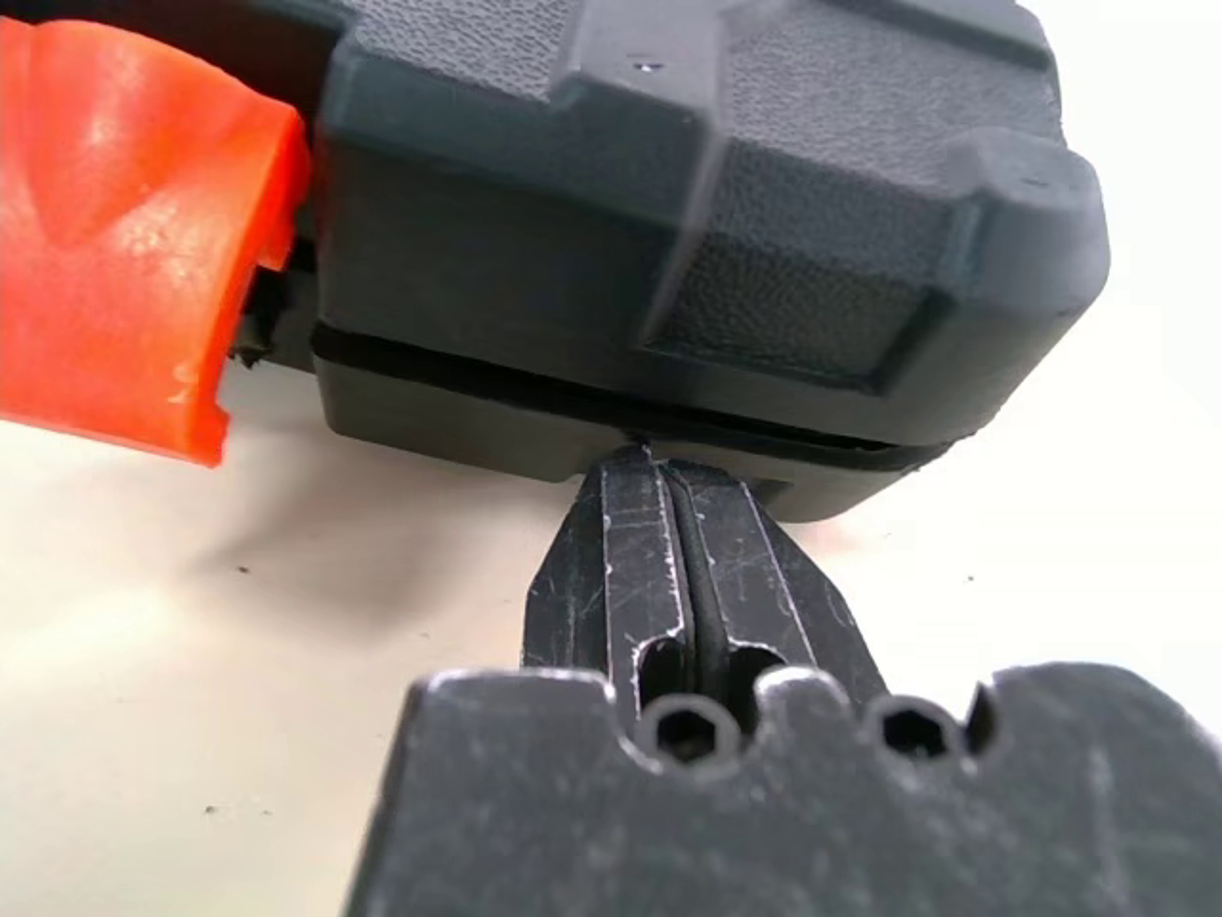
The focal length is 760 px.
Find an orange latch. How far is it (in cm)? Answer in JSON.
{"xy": [134, 268], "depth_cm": 6.4}
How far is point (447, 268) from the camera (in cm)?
7.3
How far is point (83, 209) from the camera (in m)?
0.063
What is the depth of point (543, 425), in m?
0.093
